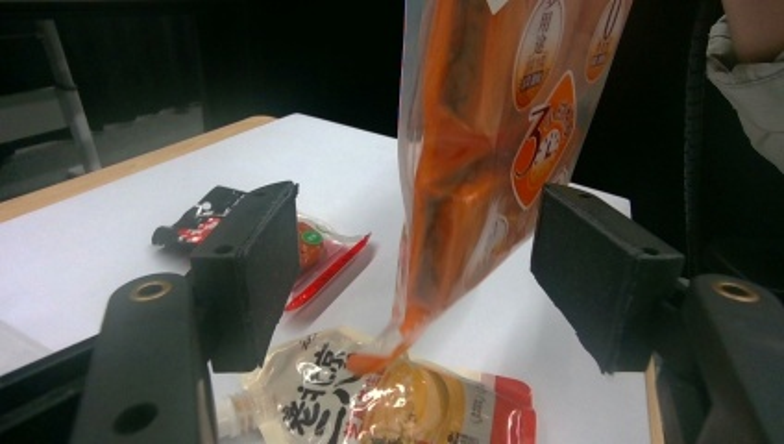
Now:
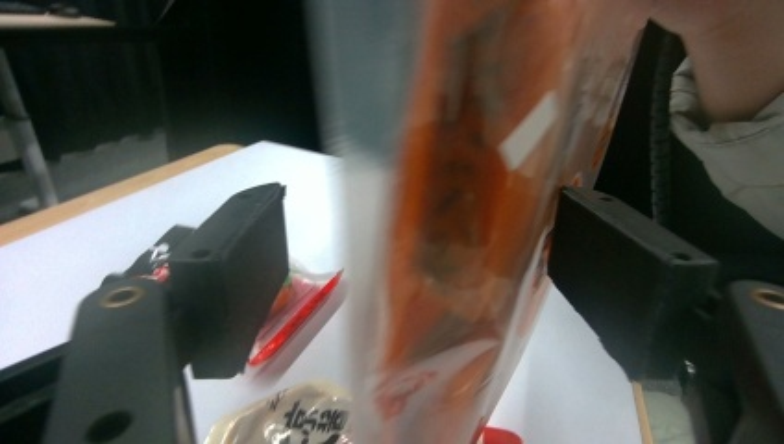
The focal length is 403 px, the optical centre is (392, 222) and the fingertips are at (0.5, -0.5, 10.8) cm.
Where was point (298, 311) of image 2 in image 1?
[328, 268]
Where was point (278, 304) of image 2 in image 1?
[309, 260]
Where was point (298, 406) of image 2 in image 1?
[327, 347]
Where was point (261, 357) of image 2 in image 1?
[295, 305]
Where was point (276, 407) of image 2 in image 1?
[307, 347]
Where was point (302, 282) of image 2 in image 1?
[332, 242]
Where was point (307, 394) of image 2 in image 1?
[335, 339]
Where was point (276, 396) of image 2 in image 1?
[307, 338]
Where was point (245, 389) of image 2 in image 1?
[280, 331]
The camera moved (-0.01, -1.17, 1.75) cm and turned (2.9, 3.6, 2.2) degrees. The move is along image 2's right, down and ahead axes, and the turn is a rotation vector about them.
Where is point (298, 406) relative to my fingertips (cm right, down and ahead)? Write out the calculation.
In image 1: (327, 347)
Lens distortion: small
With the camera's turn undone = (327, 347) rotated by (-2.9, -3.6, -2.2) degrees = (305, 374)
Disparity in y = 374 - 406 = -32 px
Pixels from centre = 374 - 222 = 152 px
Depth = (focal length * move down - pixels from centre * move ahead) / disparity = (403 * (-1.17) - 152 * 1.75) / (-32) = (-471.51 - 266) / (-32) = -737.51 / (-32) = 23.0 cm
Right of the camera = (x - centre x) * depth / focal length = (298 - 392) * 23.0 / 403 = -5.4 cm
Down from the camera = (y - centre y) * depth / focal length = (406 - 222) * 23.0 / 403 = 10.5 cm
Offset = (right, down, depth) - fingertips = (-5.4, 10.5, 23.0) - (0.5, -0.5, 10.8) = (-5.9, 11.0, 12.2) cm
Would closing now pinch that exact spot? no
